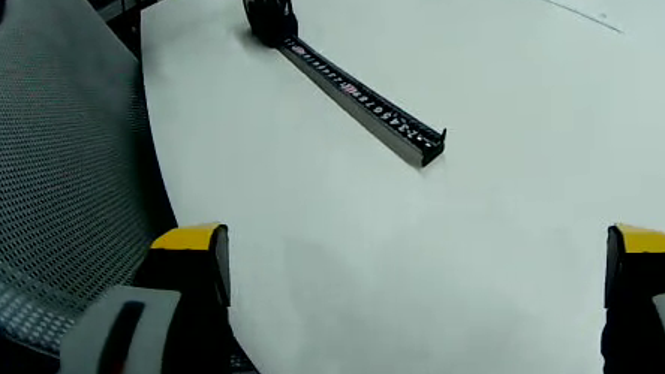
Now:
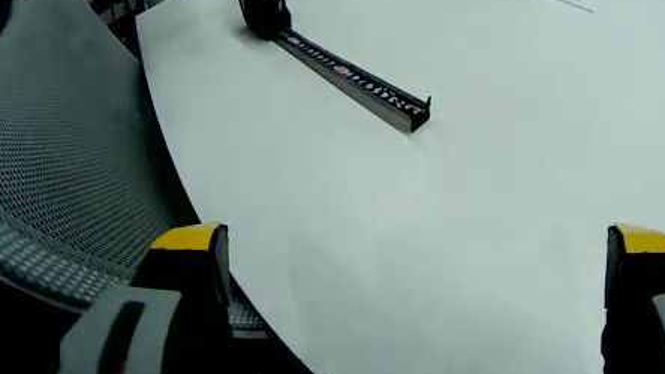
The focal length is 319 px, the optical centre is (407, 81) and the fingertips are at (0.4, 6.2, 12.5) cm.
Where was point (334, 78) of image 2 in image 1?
[341, 98]
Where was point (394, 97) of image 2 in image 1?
[405, 126]
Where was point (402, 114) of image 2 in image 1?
[413, 146]
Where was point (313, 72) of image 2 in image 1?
[318, 88]
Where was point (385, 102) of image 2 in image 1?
[395, 130]
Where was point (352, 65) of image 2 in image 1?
[360, 83]
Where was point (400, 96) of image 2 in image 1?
[412, 125]
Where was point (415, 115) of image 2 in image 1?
[428, 148]
